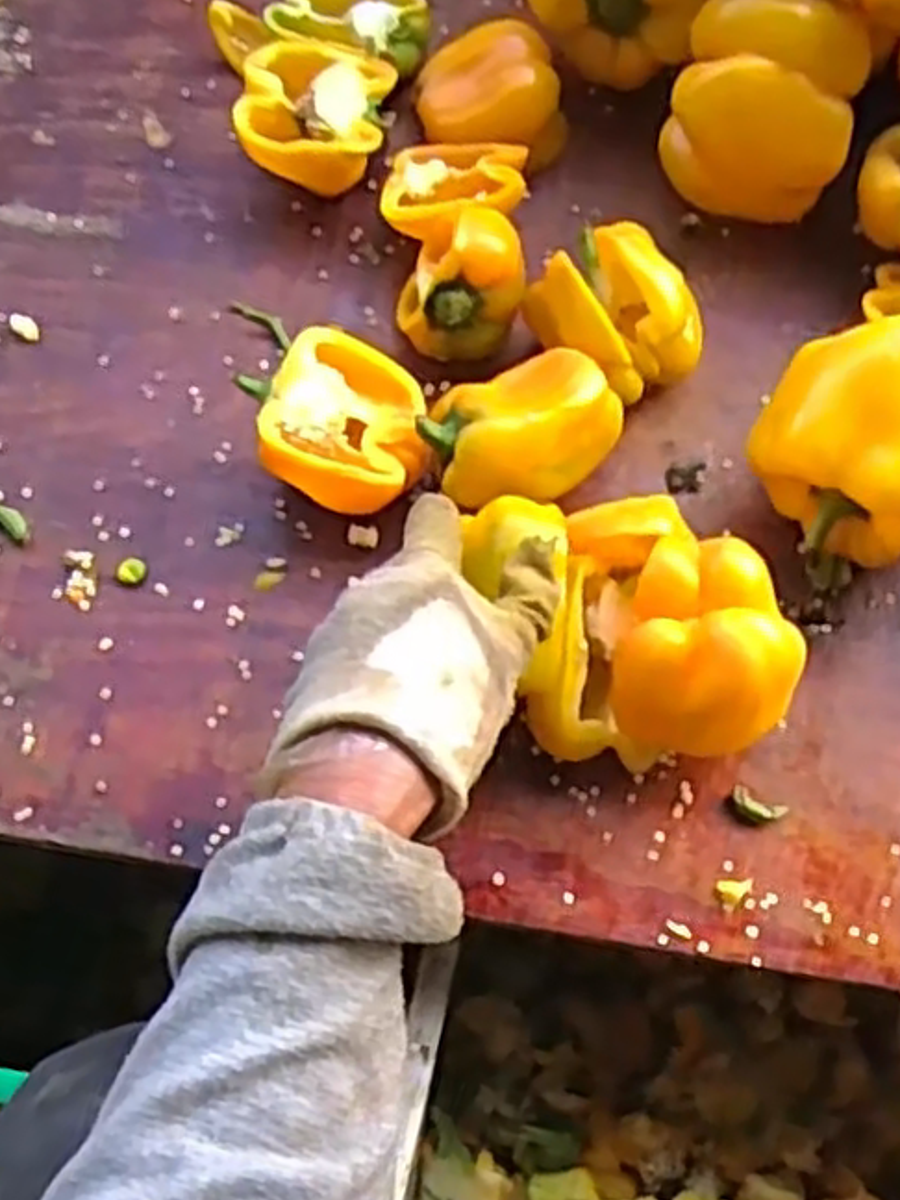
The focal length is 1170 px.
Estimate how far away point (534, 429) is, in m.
0.523
